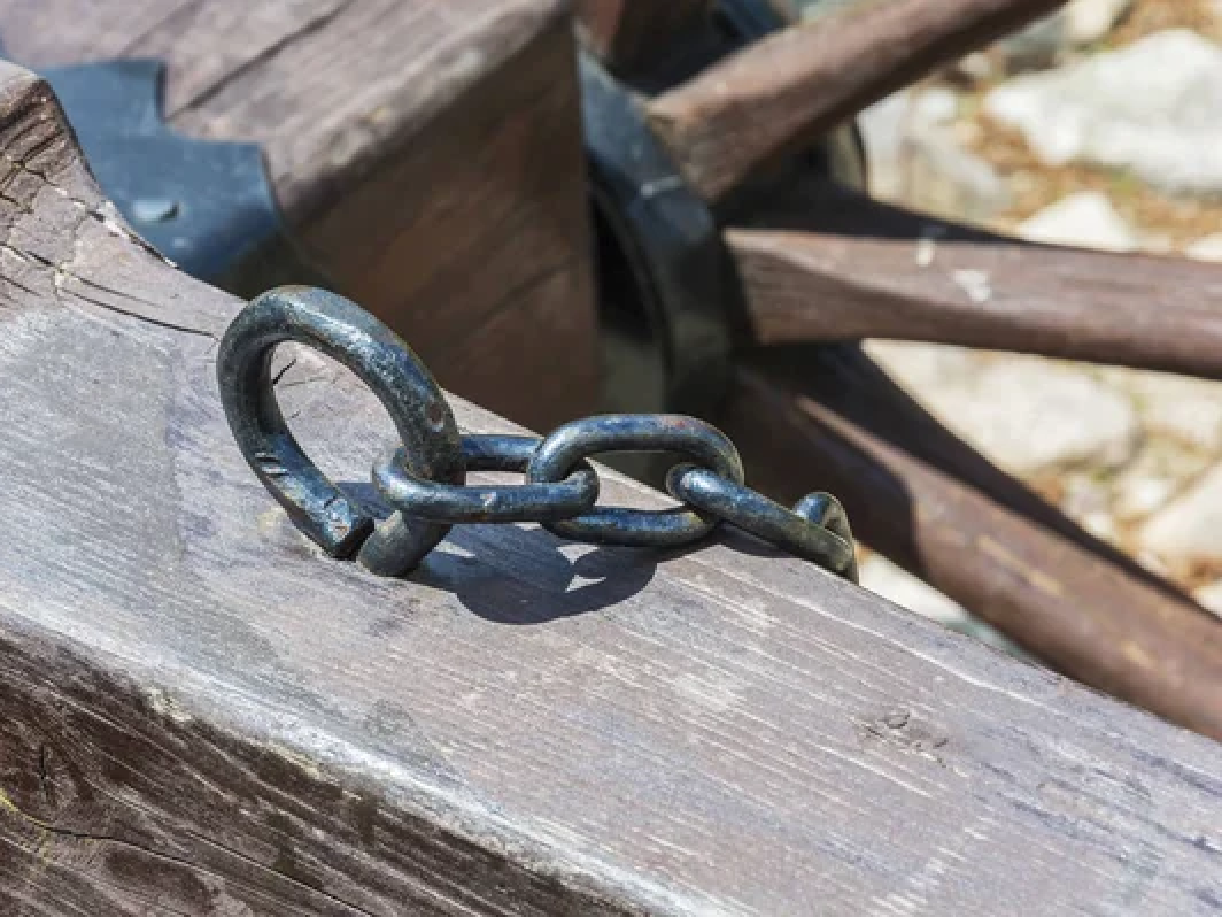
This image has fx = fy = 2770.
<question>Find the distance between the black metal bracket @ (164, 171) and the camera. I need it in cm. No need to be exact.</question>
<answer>96 centimeters</answer>
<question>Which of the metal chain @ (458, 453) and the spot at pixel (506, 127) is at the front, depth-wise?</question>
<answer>the metal chain @ (458, 453)</answer>
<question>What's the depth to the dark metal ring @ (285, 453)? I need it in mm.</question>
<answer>686 millimeters</answer>
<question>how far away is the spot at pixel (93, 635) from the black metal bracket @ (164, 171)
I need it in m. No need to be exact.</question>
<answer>0.32 meters</answer>
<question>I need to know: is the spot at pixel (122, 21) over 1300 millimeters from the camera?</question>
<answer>nope</answer>
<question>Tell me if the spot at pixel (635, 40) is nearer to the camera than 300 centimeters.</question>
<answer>yep</answer>
